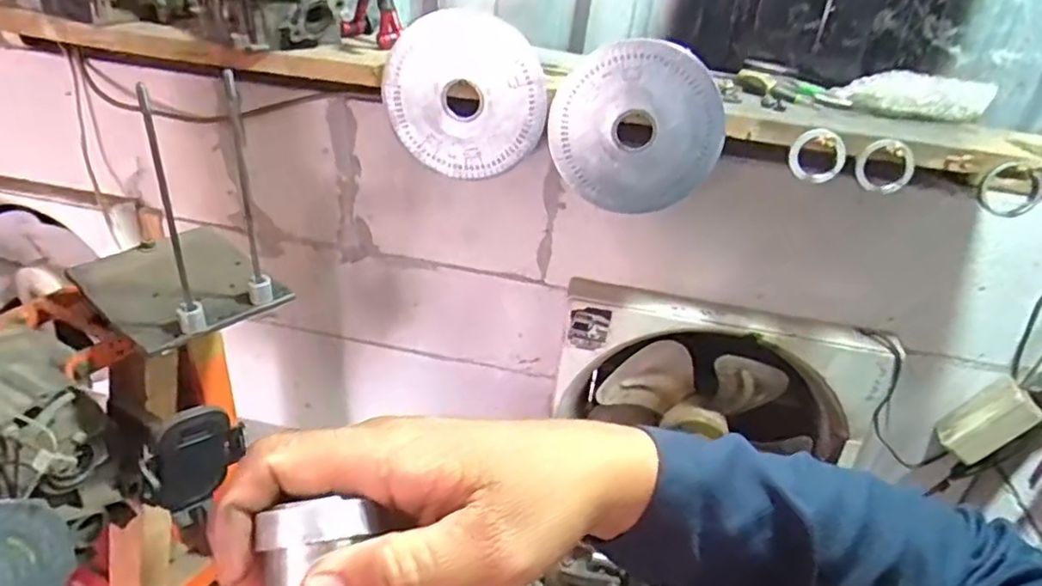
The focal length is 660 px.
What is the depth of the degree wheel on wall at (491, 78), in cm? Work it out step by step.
Edge pixels: (463, 8), (463, 179)
Physical span ≈ 16.9 cm
Apparent span = 179 - 8 = 171 px
Depth = focal length * physical span / apparent span = 660 * 16.9 / 171 = 65.2 cm
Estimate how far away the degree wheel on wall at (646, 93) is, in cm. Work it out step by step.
Edge pixels: (548, 125), (726, 125)
Physical span ≈ 17.0 cm
Apparent span = 726 - 548 = 178 px
Depth = focal length * physical span / apparent span = 660 * 17.0 / 178 = 63.0 cm
